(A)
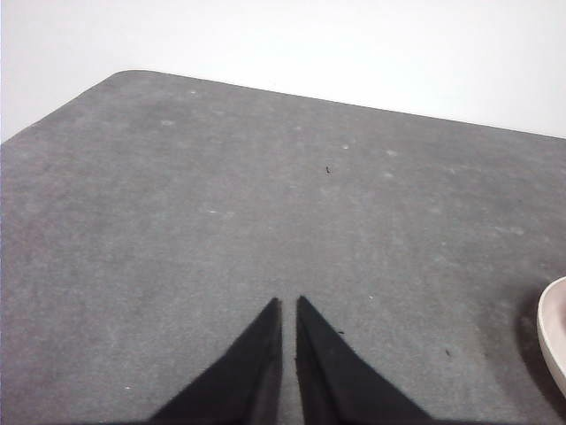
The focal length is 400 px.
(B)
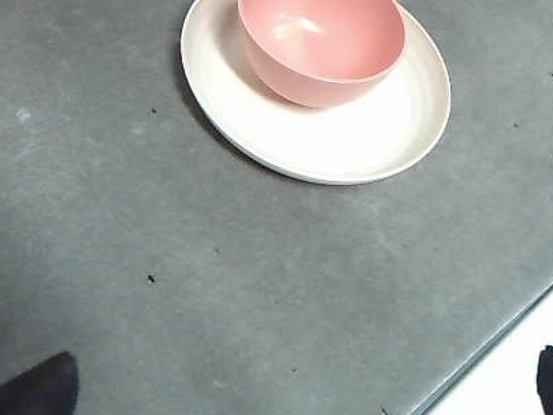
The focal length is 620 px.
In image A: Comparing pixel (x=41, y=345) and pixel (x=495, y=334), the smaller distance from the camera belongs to pixel (x=41, y=345).
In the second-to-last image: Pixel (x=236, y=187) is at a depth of 41.0 cm.
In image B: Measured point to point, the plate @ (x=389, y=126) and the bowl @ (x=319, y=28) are 9.8 cm apart.
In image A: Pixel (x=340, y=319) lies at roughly 28.1 cm from the camera.
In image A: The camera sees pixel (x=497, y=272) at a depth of 35.8 cm.
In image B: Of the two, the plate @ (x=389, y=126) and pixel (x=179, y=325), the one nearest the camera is pixel (x=179, y=325).
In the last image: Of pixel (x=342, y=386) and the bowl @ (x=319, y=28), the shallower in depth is pixel (x=342, y=386).
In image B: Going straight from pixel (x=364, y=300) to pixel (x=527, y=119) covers 23.1 cm.
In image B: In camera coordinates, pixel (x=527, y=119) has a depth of 50.4 cm.
